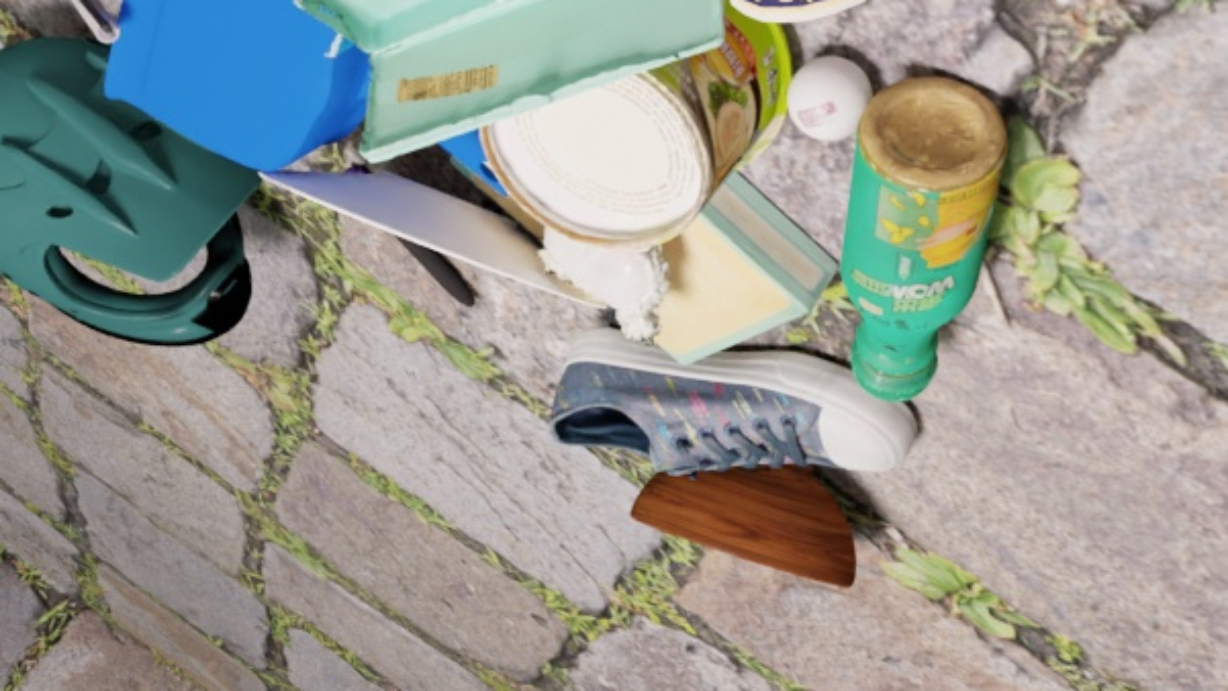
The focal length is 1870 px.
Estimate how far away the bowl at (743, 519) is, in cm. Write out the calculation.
Edge pixels: (634, 500), (855, 568)
True size ≈ 14.8 cm
Size in pixels = √((855 − 634)² + (568 − 500)²) = 231 px
Depth = focal length × true size / size in pixels = 1870 × 14.8 / 231 = 119.8 cm
